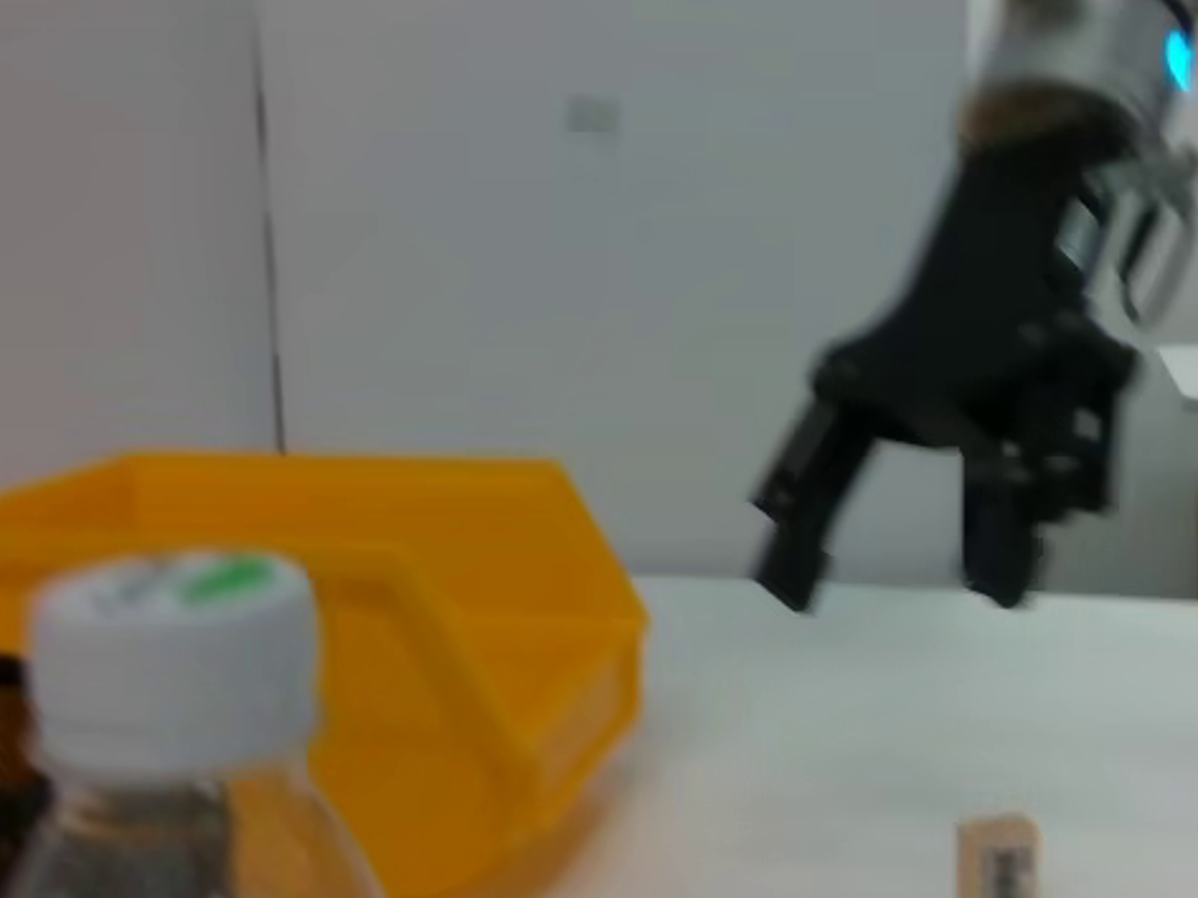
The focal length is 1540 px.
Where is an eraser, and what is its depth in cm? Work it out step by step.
Pixel: (993, 876)
Edges: (955, 877), (1036, 877)
Apparent size = 1036 − 955 = 81 px
Real size ≈ 2.3 cm
Depth = focal length × real size ÷ apparent size = 1540 × 2.3 ÷ 81 = 43.7 cm
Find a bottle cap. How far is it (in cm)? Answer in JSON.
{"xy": [171, 630], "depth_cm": 16.4}
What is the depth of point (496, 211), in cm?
86.4
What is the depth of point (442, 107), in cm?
86.0
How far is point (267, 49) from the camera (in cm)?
87.7
